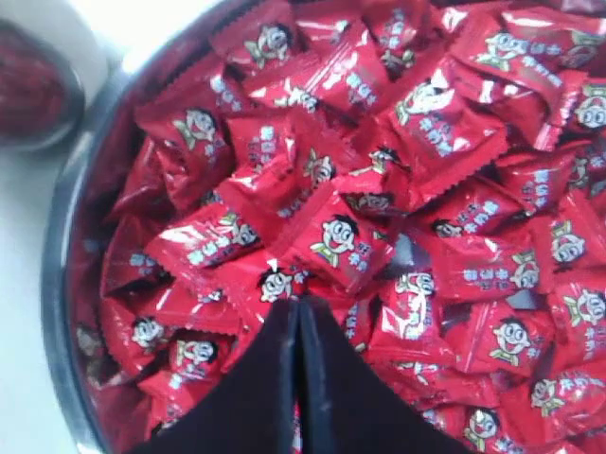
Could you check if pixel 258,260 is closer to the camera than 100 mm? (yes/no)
no
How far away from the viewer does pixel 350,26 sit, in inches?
About 6.5 in.
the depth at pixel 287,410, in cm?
Approximately 7.0 cm.
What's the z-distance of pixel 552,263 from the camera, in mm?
Somewhere near 170 mm.
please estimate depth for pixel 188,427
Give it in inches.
Approximately 2.5 in.
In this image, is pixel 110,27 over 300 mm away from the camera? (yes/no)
no
